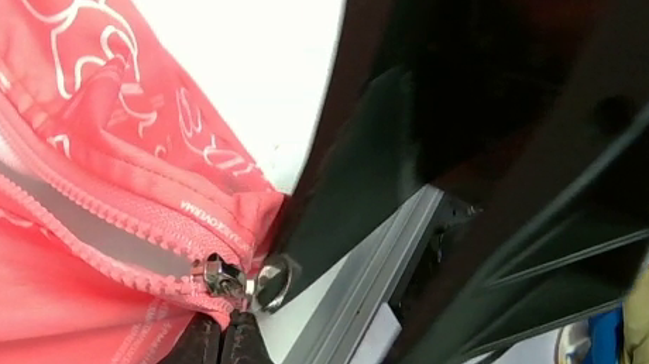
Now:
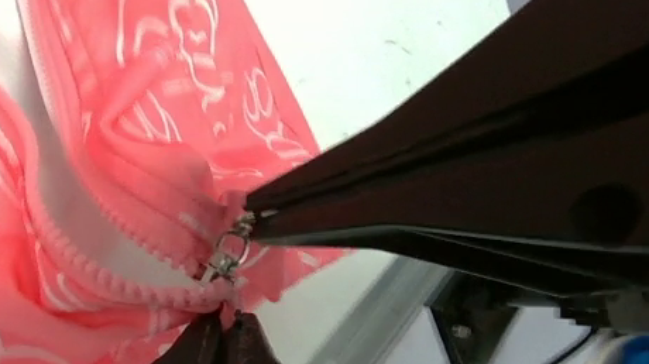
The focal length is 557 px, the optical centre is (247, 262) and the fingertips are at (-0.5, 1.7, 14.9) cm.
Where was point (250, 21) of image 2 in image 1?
[161, 46]
